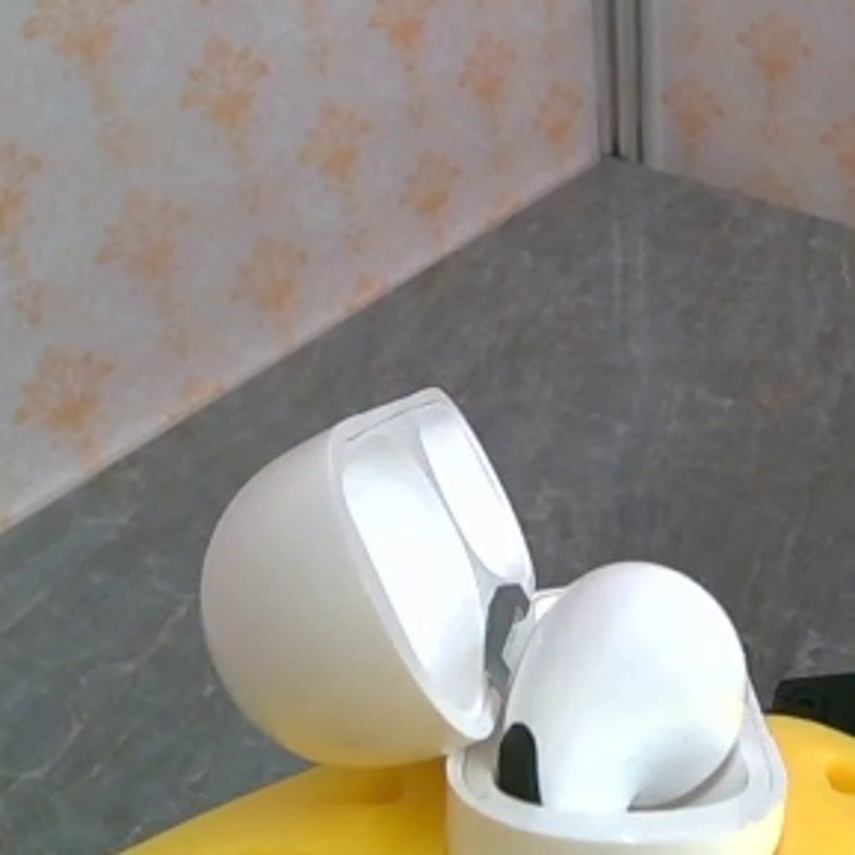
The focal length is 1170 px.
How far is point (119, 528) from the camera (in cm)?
58.9
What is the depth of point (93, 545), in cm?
58.0
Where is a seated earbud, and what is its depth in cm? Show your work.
Position in the image: (628, 696)
Opposite edges: (518, 665), (742, 721)
Size in the image = √((742 - 518)² + (721 - 665)²) = 231 px
Actual size ≈ 1.4 cm
Distance from the camera = focal length · actual size / size in the image = 1170 · 1.4 / 231 = 7.1 cm
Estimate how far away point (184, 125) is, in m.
0.637
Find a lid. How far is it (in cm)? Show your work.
Position in the image: (359, 557)
Opposite edges: (307, 441), (428, 756)
Size in the image = √((428 - 307)² + (756 - 441)²) = 337 px
Actual size ≈ 2.0 cm
Distance from the camera = focal length · actual size / size in the image = 1170 · 2.0 / 337 = 6.9 cm
